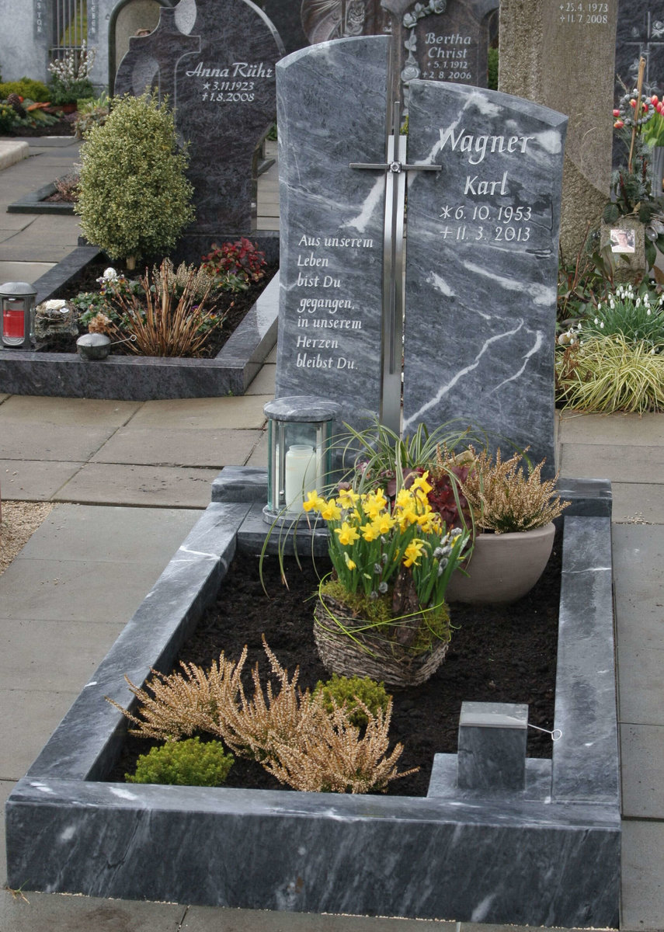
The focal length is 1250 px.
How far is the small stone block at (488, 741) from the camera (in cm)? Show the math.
Edge pixels: (492, 702), (492, 791)
True span ~ 25.5 cm
Span in pixels = 791 - 702 = 89 px
Distance = focal length * true span / span in pixels = 1250 * 25.5 / 89 = 358.1 cm
